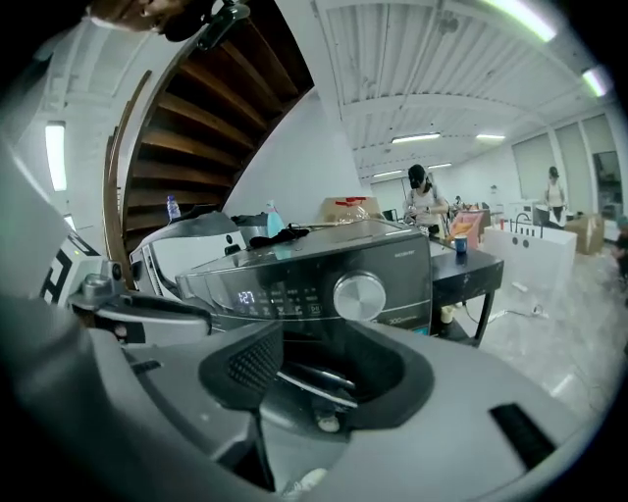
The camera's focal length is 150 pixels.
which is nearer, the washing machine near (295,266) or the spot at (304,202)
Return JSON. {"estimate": "washing machine near (295,266)"}
